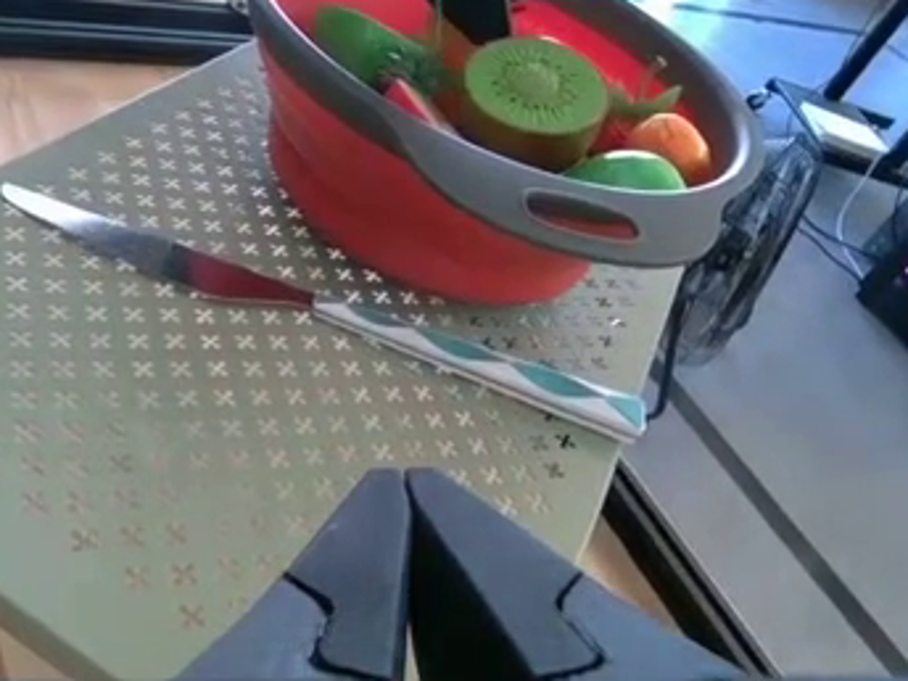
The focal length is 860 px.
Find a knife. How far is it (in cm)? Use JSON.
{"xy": [589, 405], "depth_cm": 29.2}
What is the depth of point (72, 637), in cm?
19.0
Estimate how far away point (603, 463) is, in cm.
28.4
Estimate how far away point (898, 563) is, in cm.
187.9
